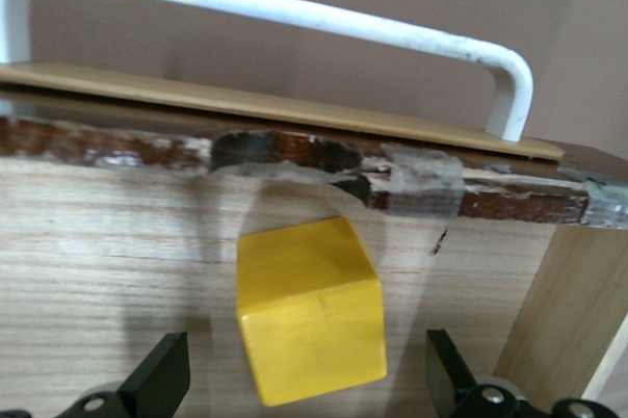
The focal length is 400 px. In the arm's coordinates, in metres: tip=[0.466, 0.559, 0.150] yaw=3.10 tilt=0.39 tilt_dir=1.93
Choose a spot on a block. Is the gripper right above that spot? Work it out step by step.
Block: at (313, 309)
Spot straight below the gripper: (308, 338)
Gap right in the picture: about 0.001 m
Gap up in the picture: about 0.032 m
Picture right, in the arm's axes = (cos(yaw), sin(yaw)) = (cos(3.10), sin(3.10)) = (-0.999, 0.042)
Picture up, in the arm's axes = (-sin(yaw), cos(yaw)) = (-0.042, -0.999)
Move = gap right * picture right + gap up * picture up = 0.001 * (-0.999, 0.042) + 0.032 * (-0.042, -0.999) = (-0.002, -0.032) m
New position = tip + move = (0.466, 0.559) + (-0.002, -0.032) = (0.464, 0.527) m
Distance to move = sqrt((-0.002)^2 + (-0.032)^2) = 0.032 m
Lined up (within 0.02 m)? 0.032 >= 0.02, so no
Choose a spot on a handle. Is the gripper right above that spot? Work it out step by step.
Handle: at (261, 3)
Spot straight below the gripper: (308, 338)
Gap right in the picture: about -0.007 m
Gap up in the picture: about 0.124 m
Picture right, in the arm's axes = (cos(yaw), sin(yaw)) = (cos(3.10), sin(3.10)) = (-0.999, 0.042)
Picture up, in the arm's axes = (-sin(yaw), cos(yaw)) = (-0.042, -0.999)
Move = gap right * picture right + gap up * picture up = -0.007 * (-0.999, 0.042) + 0.124 * (-0.042, -0.999) = (0.002, -0.124) m
New position = tip + move = (0.466, 0.559) + (0.002, -0.124) = (0.468, 0.435) m
Distance to move = sqrt(0.002^2 + (-0.124)^2) = 0.124 m
Lined up (within 0.02 m)? 0.124 >= 0.02, so no
